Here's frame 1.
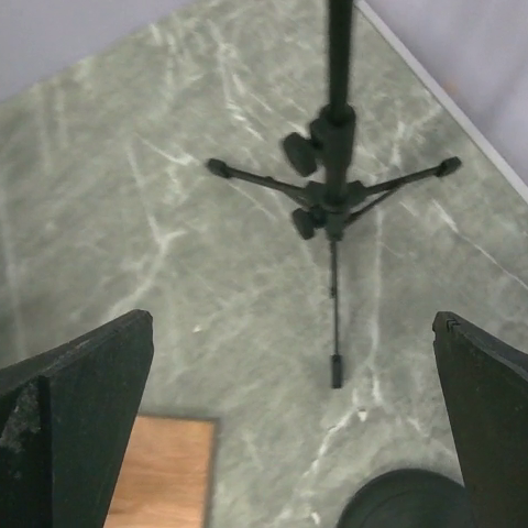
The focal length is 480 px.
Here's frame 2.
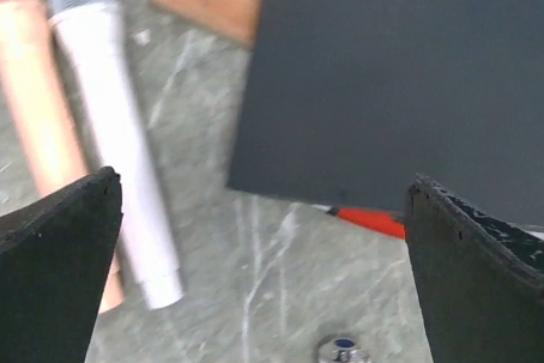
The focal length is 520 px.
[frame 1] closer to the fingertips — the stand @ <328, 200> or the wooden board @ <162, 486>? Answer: stand
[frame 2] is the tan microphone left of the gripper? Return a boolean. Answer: true
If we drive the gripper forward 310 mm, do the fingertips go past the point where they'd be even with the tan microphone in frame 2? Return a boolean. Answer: true
